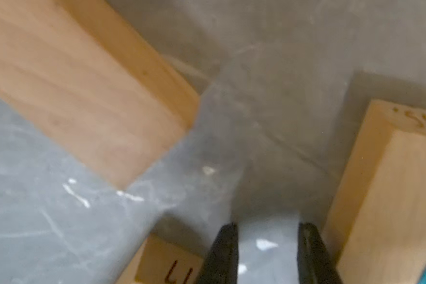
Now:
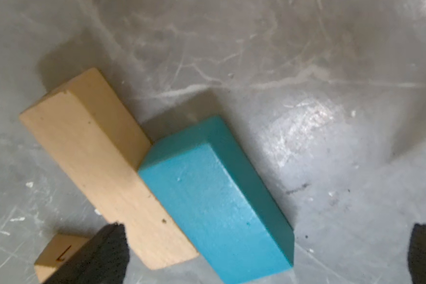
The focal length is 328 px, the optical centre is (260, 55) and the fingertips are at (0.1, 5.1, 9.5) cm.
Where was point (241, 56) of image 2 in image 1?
out of view
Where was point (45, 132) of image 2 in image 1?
[399, 164]
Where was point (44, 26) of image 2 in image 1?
out of view
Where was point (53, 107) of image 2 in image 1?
out of view
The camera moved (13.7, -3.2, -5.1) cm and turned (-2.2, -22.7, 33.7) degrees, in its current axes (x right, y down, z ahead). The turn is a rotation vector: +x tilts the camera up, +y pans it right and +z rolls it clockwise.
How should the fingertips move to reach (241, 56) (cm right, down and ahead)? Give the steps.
Match in image 1: out of view, so can't triangulate
Depth by eye ≈ 10.6 cm
Right of the camera = (x − centre x) × depth / focal length = (241 − 260) × 10.6 / 328 = -0.6 cm
Down from the camera = (y − centre y) × depth / focal length = (56 − 55) × 10.6 / 328 = 0.0 cm
Offset = (right, down, depth) − fingertips = (-0.6, 0.0, 10.6) − (0.1, 5.1, 9.5) = (-0.7, -5.1, 1.1) cm
Is that point where the fingertips would close? no
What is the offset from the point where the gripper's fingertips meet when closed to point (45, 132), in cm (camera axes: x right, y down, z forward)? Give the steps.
Match in image 1: (399, 164)
Lens distortion: small
Corrected for the turn = (399, 164) rotated by (2.2, 22.7, -33.7) degrees = (640, 13)
Parallax in x = 640 − 45 = 595 px
Pixels from centre = 640 − 260 = 380 px
Depth = (focal length × move right − pixels from centre × move ahead) / parallax = (328 × 13.7 − 380 × (-5.1)) / 595 = (4493.6 − (-1938)) / 595 = 6431.6 / 595 = 10.8 cm
Right of the camera = (x − centre x) × depth / focal length = (45 − 260) × 10.8 / 328 = -7.1 cm
Down from the camera = (y − centre y) × depth / focal length = (132 − 55) × 10.8 / 328 = 2.5 cm
Offset = (right, down, depth) − fingertips = (-7.1, 2.5, 10.8) − (0.1, 5.1, 9.5) = (-7.2, -2.6, 1.3) cm
Is that point where the fingertips would close? no
